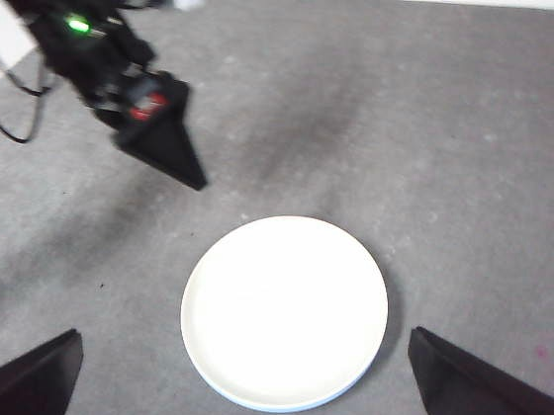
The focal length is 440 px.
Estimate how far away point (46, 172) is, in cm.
65.4
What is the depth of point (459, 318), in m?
0.42
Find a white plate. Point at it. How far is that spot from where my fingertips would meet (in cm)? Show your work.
Where the fingertips would meet: pixel (248, 342), depth ~ 12.3 cm
White plate: pixel (284, 308), depth ~ 46.2 cm
Forward = object depth - fingertip depth = 46.2 - 12.3 = 33.9 cm
Right of the fingertips ~ 4.0 cm
Down from the fingertips ~ 4.6 cm
Straight-line distance = sqrt(forward**2 + right**2 + down**2) = sqrt(33.9**2 + 4.0**2 + 4.6**2) = 34.4 cm
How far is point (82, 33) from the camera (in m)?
0.31
